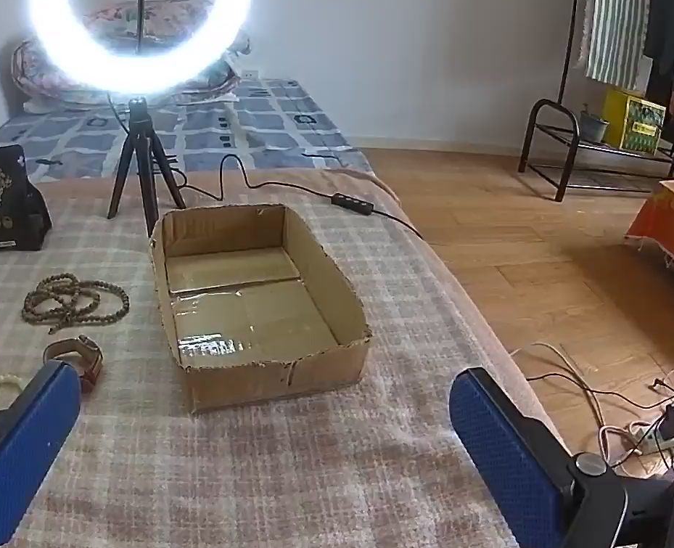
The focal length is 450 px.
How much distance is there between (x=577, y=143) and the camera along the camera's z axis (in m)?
1.629

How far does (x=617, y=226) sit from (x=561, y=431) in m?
1.243

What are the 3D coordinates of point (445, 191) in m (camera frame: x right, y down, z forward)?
(0.432, -0.311, 1.695)

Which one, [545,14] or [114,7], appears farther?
[545,14]

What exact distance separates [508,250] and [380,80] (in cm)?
97.8

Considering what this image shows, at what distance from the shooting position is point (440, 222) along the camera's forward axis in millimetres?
1474

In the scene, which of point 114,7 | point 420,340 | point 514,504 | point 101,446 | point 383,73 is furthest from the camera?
point 383,73

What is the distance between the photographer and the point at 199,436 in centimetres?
33.8

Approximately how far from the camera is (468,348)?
1.522 ft

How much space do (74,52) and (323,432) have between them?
1.614ft

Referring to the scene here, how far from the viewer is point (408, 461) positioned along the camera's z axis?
1.125 ft

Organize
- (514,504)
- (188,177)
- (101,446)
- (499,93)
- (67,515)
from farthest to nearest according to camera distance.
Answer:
1. (499,93)
2. (188,177)
3. (101,446)
4. (67,515)
5. (514,504)

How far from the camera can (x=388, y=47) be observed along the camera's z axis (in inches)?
69.54

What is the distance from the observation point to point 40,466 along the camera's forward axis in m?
0.075

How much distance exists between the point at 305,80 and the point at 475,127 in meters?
0.896

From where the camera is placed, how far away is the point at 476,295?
3.759 feet

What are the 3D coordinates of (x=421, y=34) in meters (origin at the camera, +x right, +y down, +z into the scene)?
(0.411, -1.042, 1.759)

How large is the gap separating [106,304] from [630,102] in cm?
225.4

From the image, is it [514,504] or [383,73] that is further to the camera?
[383,73]

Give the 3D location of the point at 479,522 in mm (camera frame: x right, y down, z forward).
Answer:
(119, 195, 301)

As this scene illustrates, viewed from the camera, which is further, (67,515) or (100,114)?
(100,114)

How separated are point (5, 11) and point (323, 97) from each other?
133.0cm

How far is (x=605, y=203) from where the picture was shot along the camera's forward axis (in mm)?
1852
